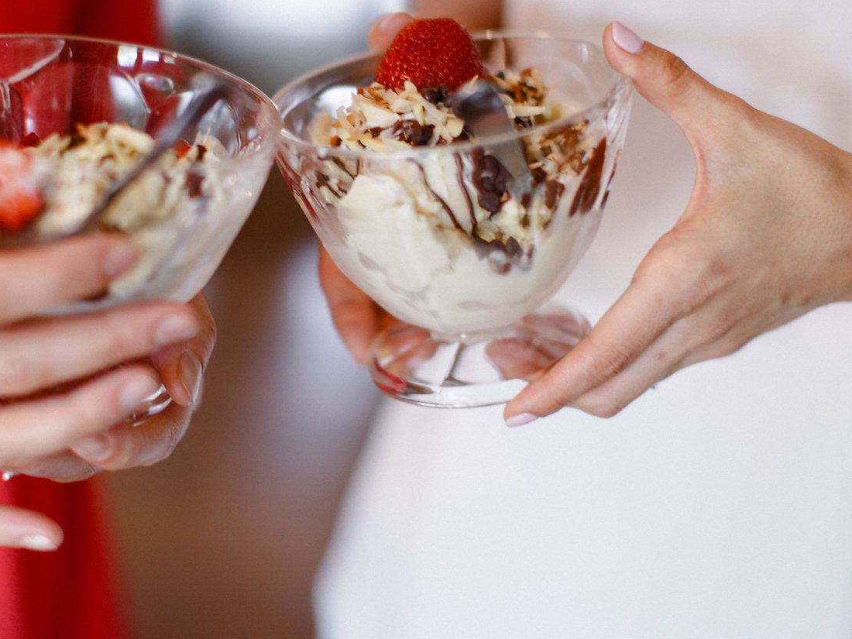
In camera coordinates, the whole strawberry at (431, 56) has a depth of 412mm.
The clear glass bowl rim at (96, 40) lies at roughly 393mm from the camera.
